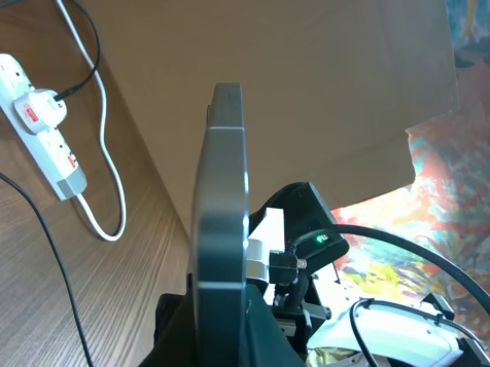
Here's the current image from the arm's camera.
need width of the plug
1.8 inches.
Compute the depth of the plug in camera coordinates.
16.1 inches.
